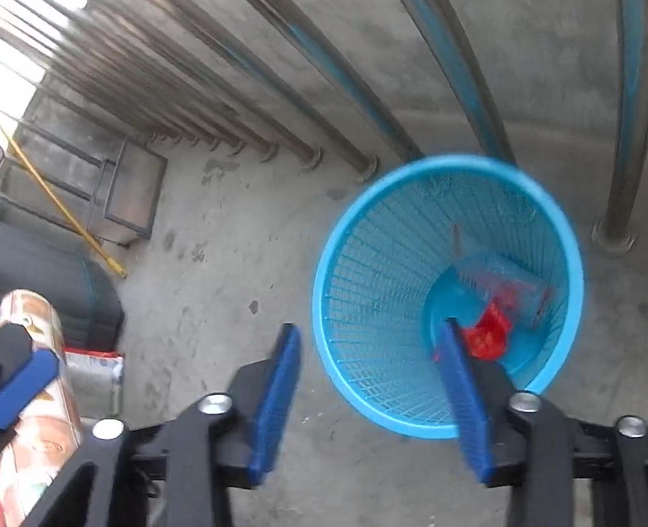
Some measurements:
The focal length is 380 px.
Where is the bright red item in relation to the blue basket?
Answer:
The bright red item is inside the blue basket.
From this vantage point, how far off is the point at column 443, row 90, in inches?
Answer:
21.4 inches.
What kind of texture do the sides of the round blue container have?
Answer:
The sides have a mesh-like grid of small openings.
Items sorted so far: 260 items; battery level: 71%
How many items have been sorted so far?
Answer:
So far, 260 items have been sorted.
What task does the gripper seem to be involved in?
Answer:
It seems to be putting litter into a bin or picking it out.
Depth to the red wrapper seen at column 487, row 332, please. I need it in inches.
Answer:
16.7 inches.
